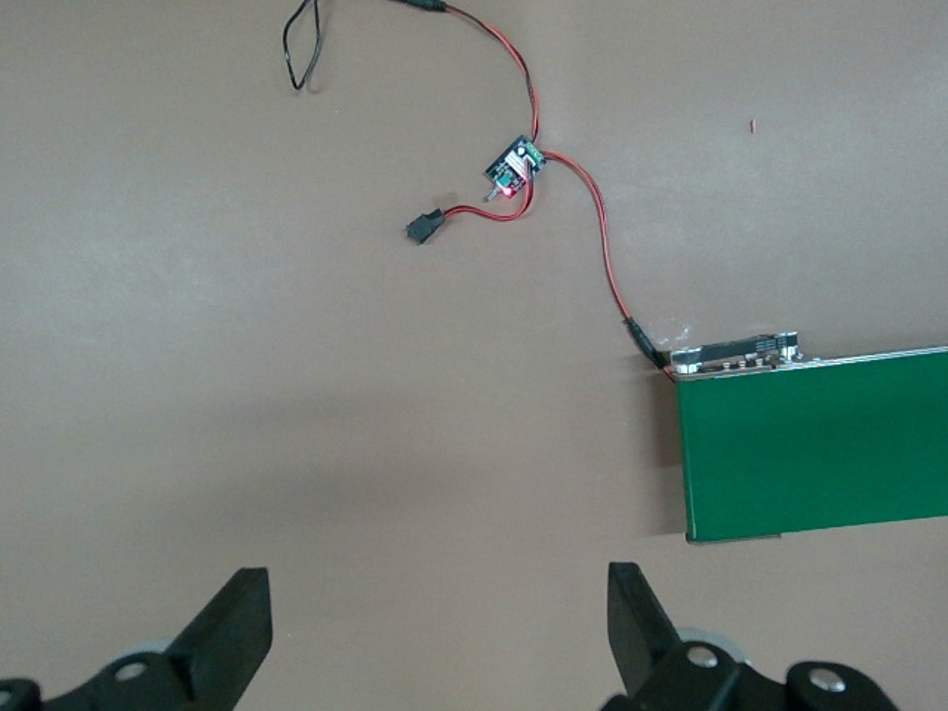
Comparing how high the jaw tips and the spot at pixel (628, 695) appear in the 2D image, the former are higher.
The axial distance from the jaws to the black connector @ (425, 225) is 39.9cm.
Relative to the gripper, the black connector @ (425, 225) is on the left.
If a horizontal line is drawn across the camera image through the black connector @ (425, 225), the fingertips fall below it.
